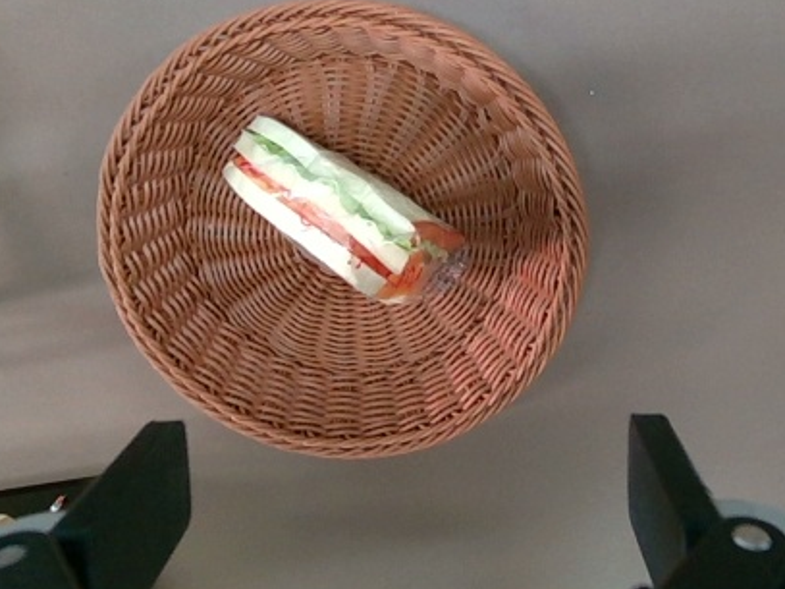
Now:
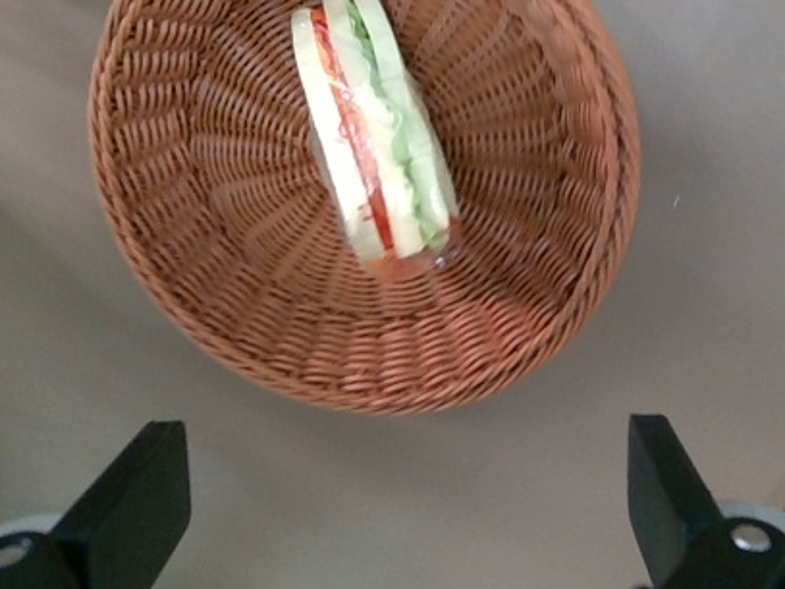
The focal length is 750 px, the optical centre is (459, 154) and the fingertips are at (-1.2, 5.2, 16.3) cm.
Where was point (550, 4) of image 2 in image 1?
[380, 30]
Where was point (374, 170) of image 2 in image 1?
[341, 230]
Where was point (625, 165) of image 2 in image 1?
[519, 95]
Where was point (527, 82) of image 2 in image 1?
[417, 93]
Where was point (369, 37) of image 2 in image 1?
[281, 147]
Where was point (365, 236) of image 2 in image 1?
[365, 278]
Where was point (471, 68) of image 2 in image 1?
[372, 114]
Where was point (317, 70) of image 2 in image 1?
[262, 195]
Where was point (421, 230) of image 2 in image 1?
[399, 245]
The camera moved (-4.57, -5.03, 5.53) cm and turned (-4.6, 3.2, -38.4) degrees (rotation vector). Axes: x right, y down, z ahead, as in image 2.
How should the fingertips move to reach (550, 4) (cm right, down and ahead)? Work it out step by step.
Match in image 1: (380, 30)
Lens distortion: small
With the camera's turn undone = (380, 30) rotated by (4.6, -3.2, 38.4) degrees = (455, -66)
Disparity in x = 455 - 550 = -95 px
Pixels from centre = 455 - 459 = -4 px
Depth = (focal length * move right - pixels from centre * move ahead) / disparity = (750 * (-4.57) - (-4) * 5.53) / (-95) = (-3427.5 - (-22.12)) / (-95) = -3405.38 / (-95) = 35.8 cm
Right of the camera = (x - centre x) * depth / focal length = (550 - 459) * 35.8 / 750 = 4.3 cm
Down from the camera = (y - centre y) * depth / focal length = (4 - 154) * 35.8 / 750 = -7.2 cm
Offset = (right, down, depth) - fingertips = (4.3, -7.2, 35.8) - (-1.2, 5.2, 16.3) = (5.5, -12.4, 19.5) cm
Between the fingers? no
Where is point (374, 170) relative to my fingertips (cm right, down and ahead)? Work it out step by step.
Match in image 1: (341, 230)
Lens distortion: small
With the camera's turn undone = (341, 230) rotated by (4.6, -3.2, 38.4) degrees = (298, 70)
Disparity in y = 70 - 170 = -100 px
Pixels from centre = 70 - 154 = -84 px
Depth = (focal length * move down - pixels from centre * move ahead) / disparity = (750 * (-5.03) - (-84) * 5.53) / (-100) = (-3772.5 - (-464.52)) / (-100) = -3307.98 / (-100) = 33.1 cm
Right of the camera = (x - centre x) * depth / focal length = (374 - 459) * 33.1 / 750 = -3.8 cm
Down from the camera = (y - centre y) * depth / focal length = (170 - 154) * 33.1 / 750 = 0.7 cm
Offset = (right, down, depth) - fingertips = (-3.8, 0.7, 33.1) - (-1.2, 5.2, 16.3) = (-2.6, -4.5, 16.8) cm
Between the fingers? no
